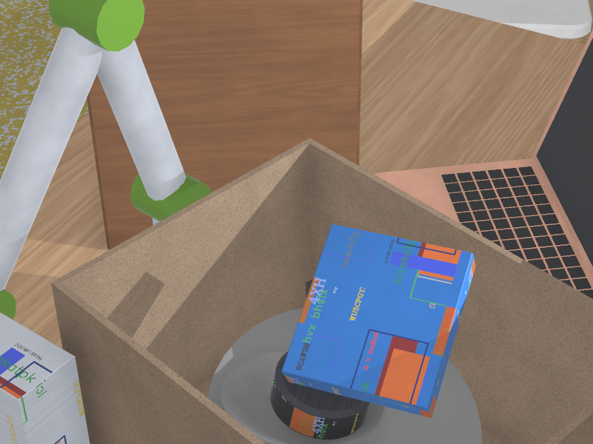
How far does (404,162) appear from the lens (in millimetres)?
1539

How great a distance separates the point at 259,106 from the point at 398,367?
0.412 meters

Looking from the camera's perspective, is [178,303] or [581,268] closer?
[178,303]

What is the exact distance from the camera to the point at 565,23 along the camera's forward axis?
7.721 ft

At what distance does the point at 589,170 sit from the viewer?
1.382 meters

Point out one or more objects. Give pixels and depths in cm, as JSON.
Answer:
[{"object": "box", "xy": [380, 320], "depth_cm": 101.2}]

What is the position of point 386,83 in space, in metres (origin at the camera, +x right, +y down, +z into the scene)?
(0.122, -0.188, 1.684)

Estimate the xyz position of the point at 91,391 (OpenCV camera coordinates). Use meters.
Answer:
(-0.177, 0.147, 1.074)

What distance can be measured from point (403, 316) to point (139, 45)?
0.427 meters

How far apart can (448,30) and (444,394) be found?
0.803 m

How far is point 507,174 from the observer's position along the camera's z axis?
149.4cm

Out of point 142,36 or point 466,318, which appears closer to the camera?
point 466,318

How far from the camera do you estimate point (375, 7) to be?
6.070ft

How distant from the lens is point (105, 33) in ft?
3.407

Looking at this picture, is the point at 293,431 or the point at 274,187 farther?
the point at 274,187

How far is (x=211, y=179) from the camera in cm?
136.0

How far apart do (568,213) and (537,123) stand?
222 millimetres

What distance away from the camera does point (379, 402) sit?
100.1cm
